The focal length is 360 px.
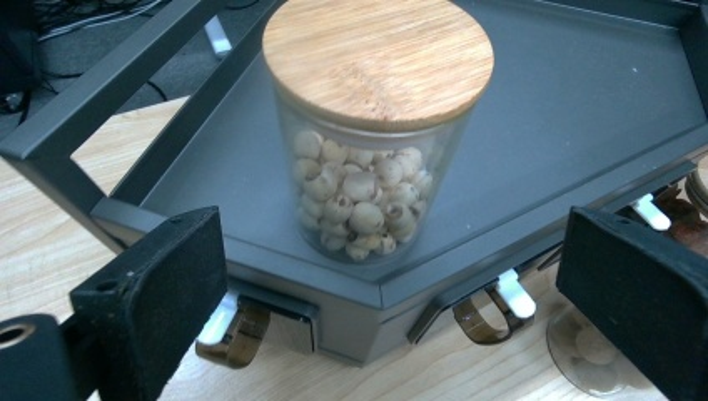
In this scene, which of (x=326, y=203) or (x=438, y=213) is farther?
(x=438, y=213)

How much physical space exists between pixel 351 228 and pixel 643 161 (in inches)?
5.83

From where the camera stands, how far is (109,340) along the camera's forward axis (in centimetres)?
6.1

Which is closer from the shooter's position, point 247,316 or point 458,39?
point 458,39

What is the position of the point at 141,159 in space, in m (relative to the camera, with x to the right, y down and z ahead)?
(-0.094, -0.018, 0.160)

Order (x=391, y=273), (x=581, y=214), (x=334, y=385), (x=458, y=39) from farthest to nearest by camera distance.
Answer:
(x=334, y=385) > (x=391, y=273) > (x=458, y=39) > (x=581, y=214)

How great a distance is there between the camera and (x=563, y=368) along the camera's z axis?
9.52 inches

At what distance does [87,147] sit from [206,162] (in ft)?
0.89

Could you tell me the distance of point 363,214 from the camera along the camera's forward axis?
0.13 metres

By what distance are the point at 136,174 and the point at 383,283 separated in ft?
0.39

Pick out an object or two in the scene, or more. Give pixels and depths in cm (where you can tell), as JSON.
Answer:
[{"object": "tray", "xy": [585, 107]}, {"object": "jar", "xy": [373, 132], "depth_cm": 9.8}]

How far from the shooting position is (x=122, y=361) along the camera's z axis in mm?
62

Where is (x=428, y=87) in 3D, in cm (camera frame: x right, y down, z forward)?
(2.1, -3.2, 10.2)

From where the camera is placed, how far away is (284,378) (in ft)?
0.77

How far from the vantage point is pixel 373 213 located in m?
0.12

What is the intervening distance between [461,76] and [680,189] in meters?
0.27

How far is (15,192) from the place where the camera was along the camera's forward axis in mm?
294

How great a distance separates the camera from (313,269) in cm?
13.1
